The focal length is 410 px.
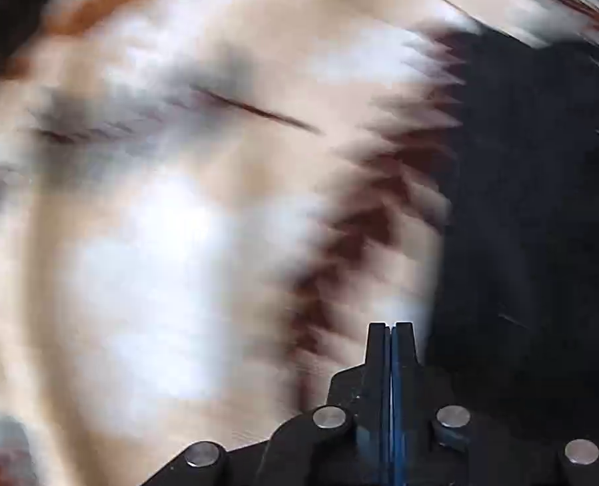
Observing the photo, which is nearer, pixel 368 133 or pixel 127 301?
pixel 127 301

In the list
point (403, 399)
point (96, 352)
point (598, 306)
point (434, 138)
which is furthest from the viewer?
point (434, 138)

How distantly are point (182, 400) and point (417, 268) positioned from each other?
0.101 metres

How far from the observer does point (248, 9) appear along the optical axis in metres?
0.178

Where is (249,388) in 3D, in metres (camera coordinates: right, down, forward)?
(-0.019, 0.050, 0.137)

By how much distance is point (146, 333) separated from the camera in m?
0.145

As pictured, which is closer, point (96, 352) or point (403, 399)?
point (403, 399)

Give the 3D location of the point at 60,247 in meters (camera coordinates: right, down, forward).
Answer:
(-0.108, 0.003, 0.162)

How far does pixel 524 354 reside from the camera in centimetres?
11.7

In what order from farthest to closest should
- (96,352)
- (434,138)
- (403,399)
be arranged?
(434,138), (96,352), (403,399)

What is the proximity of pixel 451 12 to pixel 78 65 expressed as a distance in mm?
219

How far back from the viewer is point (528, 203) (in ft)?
0.438

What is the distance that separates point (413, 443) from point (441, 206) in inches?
4.26

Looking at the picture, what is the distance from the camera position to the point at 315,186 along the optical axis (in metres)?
0.165

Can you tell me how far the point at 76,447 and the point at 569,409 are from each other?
182 mm

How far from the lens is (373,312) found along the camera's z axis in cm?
14.5

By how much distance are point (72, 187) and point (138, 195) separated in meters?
0.041

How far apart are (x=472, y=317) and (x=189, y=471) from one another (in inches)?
4.06

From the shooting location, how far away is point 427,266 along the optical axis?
15.1 cm

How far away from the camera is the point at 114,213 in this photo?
165 mm

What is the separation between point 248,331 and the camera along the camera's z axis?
144 millimetres

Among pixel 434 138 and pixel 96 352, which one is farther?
pixel 434 138

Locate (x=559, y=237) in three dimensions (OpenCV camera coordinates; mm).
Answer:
(95, -1, 129)
